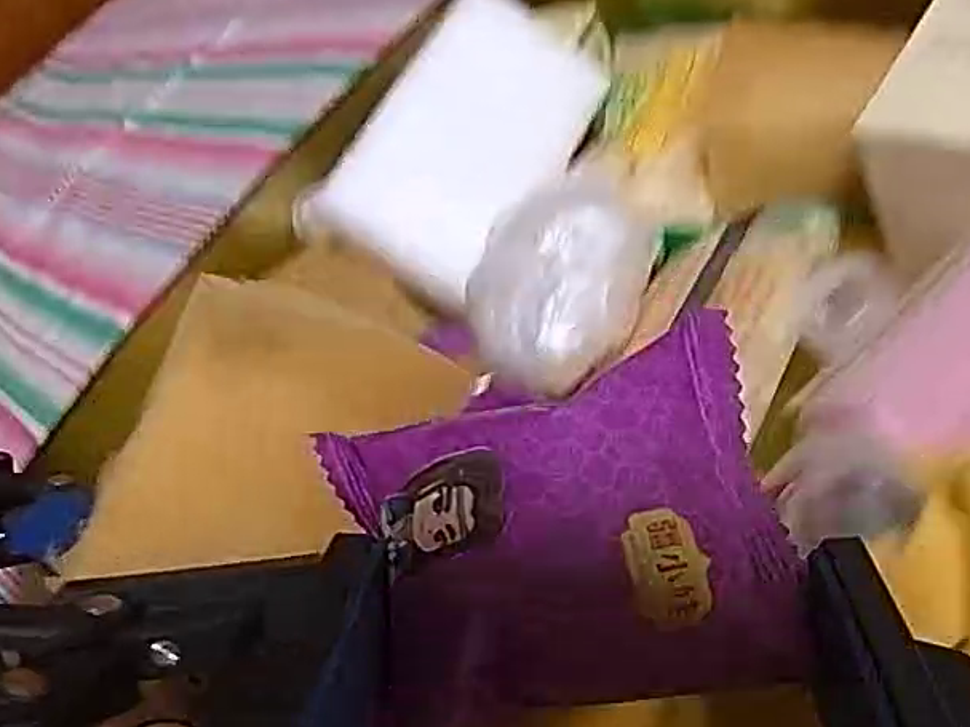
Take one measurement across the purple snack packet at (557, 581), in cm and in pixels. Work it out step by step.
Actual size: about 4.0 cm
Opposite edges: (502, 407), (595, 702)
Apparent size = sqrt((595 - 502)^2 + (702 - 407)^2) = 309 px
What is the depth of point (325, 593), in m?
0.10
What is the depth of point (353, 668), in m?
0.10
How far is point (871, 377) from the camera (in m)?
0.19
